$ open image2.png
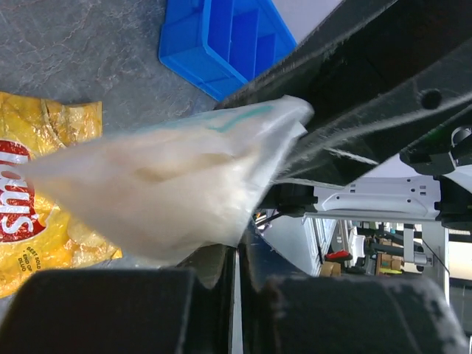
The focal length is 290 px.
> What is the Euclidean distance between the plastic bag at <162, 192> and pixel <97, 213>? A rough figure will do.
around 27 millimeters
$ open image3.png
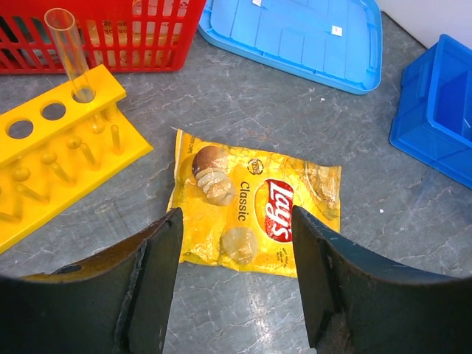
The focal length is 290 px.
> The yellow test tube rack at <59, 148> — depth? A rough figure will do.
around 336 millimeters
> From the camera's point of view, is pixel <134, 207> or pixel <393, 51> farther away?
pixel <393, 51>
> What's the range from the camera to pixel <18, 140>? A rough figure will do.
around 256 millimeters
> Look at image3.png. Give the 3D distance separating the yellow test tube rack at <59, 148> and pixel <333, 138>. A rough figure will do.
around 386 millimeters
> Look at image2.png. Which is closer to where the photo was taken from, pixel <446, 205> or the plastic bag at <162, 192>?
the plastic bag at <162, 192>
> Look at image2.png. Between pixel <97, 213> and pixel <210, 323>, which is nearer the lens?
pixel <210, 323>
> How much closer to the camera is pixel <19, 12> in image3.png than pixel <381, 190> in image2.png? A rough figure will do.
218 millimeters
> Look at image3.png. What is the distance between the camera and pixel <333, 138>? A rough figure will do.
around 466 millimeters
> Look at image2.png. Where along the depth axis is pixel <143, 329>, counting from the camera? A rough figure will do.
around 29 millimeters
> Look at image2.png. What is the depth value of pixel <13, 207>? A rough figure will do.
around 239 millimeters
